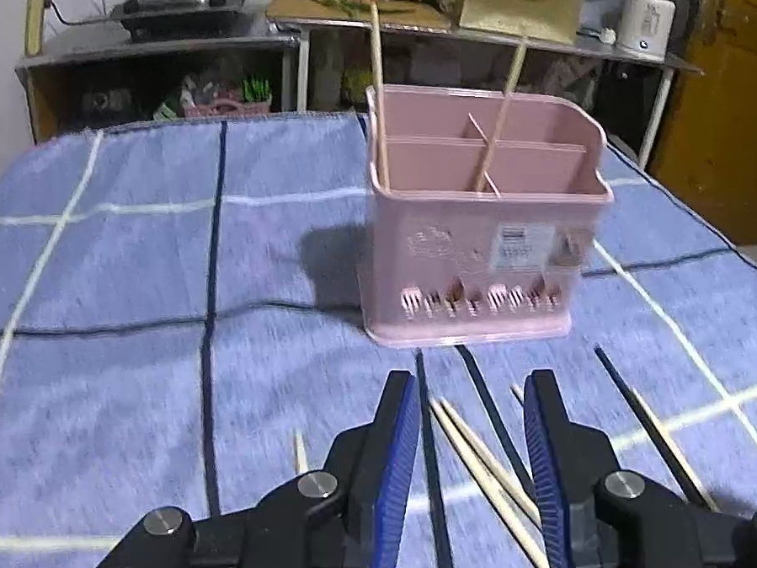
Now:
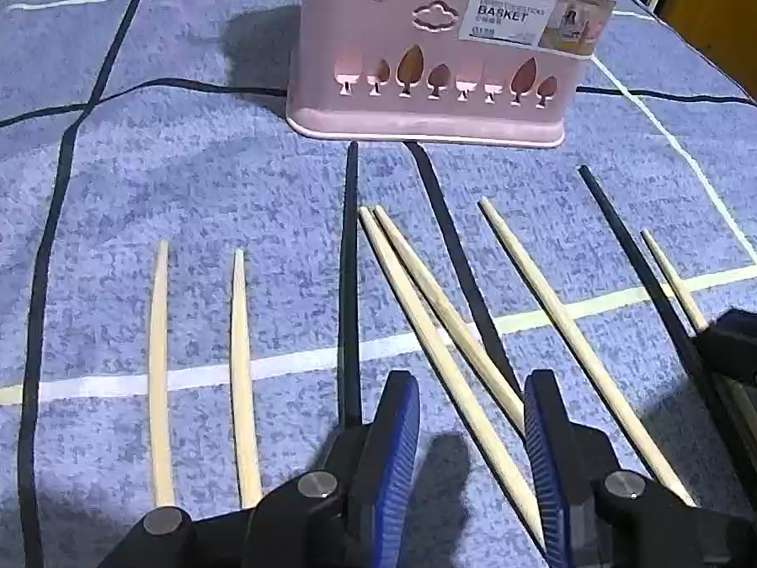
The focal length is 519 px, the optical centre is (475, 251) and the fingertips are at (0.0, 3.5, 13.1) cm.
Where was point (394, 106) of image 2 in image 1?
[445, 320]
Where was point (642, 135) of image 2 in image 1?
[631, 309]
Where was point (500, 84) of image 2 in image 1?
[520, 296]
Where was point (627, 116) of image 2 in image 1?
[620, 293]
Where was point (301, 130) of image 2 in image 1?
[379, 341]
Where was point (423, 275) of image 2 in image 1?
[478, 444]
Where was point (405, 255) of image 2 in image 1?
[464, 431]
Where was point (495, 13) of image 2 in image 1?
[511, 251]
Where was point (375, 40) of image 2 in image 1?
[428, 278]
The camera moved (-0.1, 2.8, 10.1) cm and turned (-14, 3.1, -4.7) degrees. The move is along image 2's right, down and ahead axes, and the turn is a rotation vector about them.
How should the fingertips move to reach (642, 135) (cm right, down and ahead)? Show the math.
In image 1: (631, 309)
Lens distortion: too large to triangulate
Estimated depth ≈ 30.0 cm
Right of the camera ≈ 10.2 cm
Down from the camera ≈ -7.1 cm
Offset = (right, down, depth) - fingertips = (10.2, -7.1, 30.0) - (0.0, 3.5, 13.1) = (10.2, -10.6, 16.9) cm
Between the fingers? no
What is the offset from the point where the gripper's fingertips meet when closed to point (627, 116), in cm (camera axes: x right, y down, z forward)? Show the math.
In image 1: (620, 293)
Lens distortion: too large to triangulate
Estimated depth ≈ 31.4 cm
Right of the camera ≈ 9.7 cm
Down from the camera ≈ -8.6 cm
Offset = (right, down, depth) - fingertips = (9.7, -8.6, 31.4) - (0.0, 3.5, 13.1) = (9.7, -12.1, 18.3) cm
Between the fingers? no
